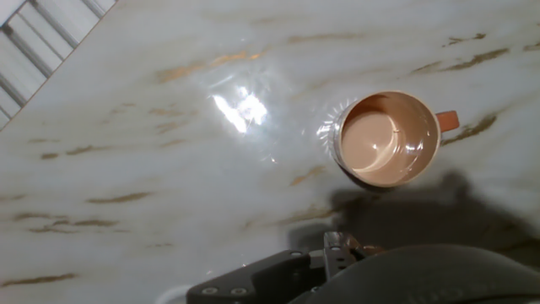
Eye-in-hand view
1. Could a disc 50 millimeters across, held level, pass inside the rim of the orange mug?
yes
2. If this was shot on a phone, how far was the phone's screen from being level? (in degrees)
3
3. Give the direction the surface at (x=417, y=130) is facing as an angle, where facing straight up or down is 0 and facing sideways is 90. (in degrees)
88
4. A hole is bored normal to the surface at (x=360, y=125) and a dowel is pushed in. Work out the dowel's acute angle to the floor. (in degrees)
83
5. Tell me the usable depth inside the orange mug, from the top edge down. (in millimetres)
97
